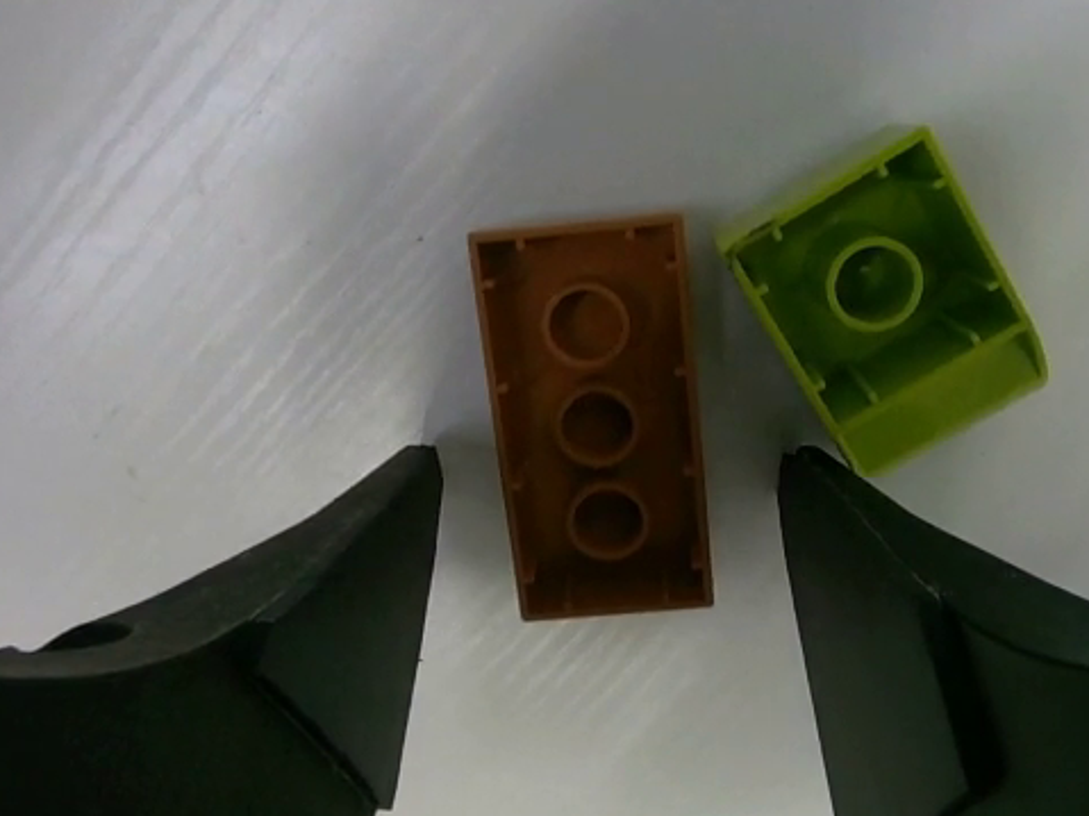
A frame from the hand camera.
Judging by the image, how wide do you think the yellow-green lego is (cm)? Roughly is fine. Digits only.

3

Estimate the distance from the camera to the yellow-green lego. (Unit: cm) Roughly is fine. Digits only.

13

